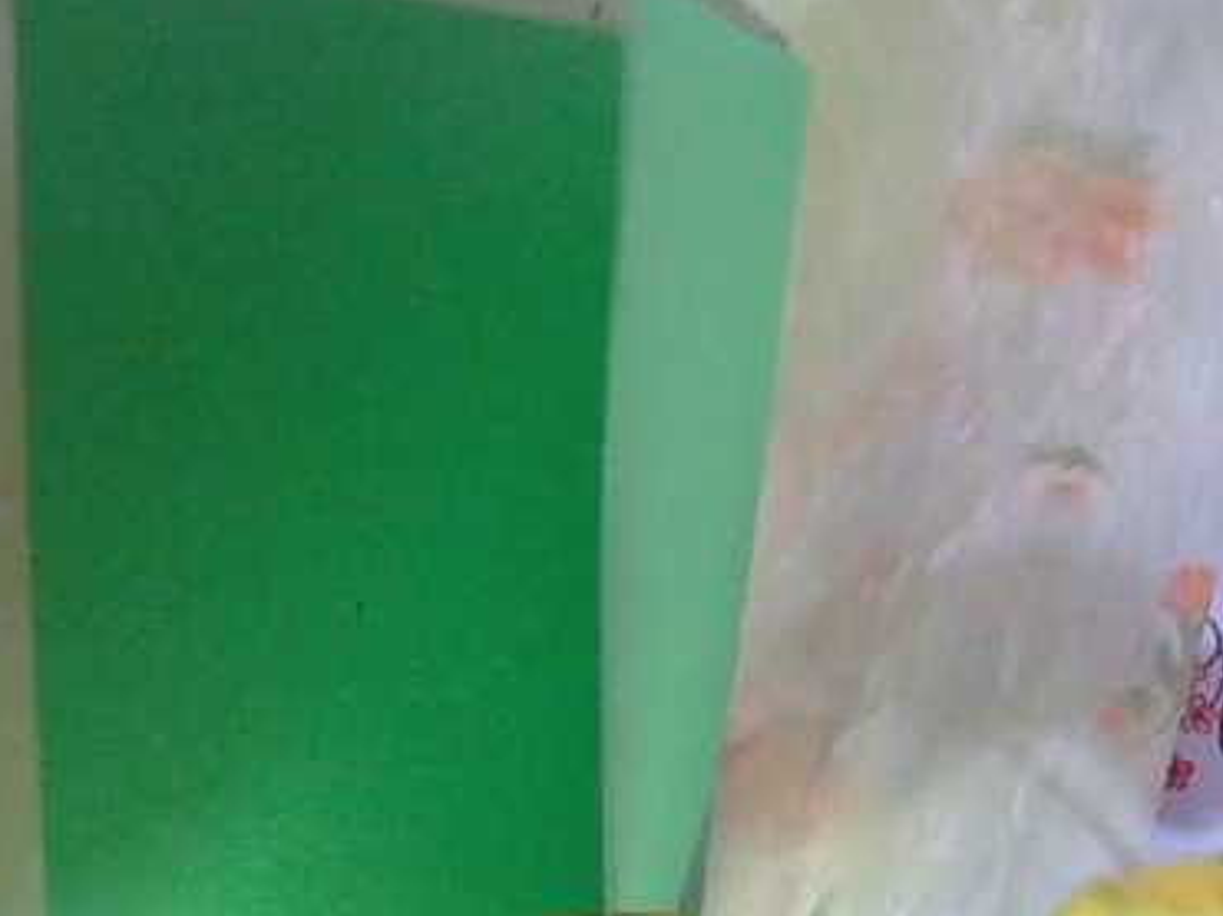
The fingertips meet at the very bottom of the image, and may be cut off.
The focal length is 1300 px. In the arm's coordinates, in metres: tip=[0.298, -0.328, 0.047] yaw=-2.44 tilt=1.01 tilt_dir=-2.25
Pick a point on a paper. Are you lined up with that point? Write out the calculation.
Paper: pixel (332, 431)
Spot straight below the gripper: (299, 768)
Gap right in the picture ≈ 0.005 m
Gap up in the picture ≈ 0.030 m
Picture right, in the arm's axes = (cos(yaw), sin(yaw)) = (cos(-2.44), sin(-2.44)) = (-0.764, -0.645)
Picture up, in the arm's axes = (-sin(yaw), cos(yaw)) = (0.645, -0.764)
Move = gap right * picture right + gap up * picture up = 0.005 * (-0.764, -0.645) + 0.030 * (0.645, -0.764) = (0.016, -0.026) m
New position = tip + move = (0.298, -0.328) + (0.016, -0.026) = (0.314, -0.354) m
Distance to move = sqrt(0.016^2 + (-0.026)^2) = 0.031 m
Lined up (within 0.02 m)? 0.031 >= 0.02, so no
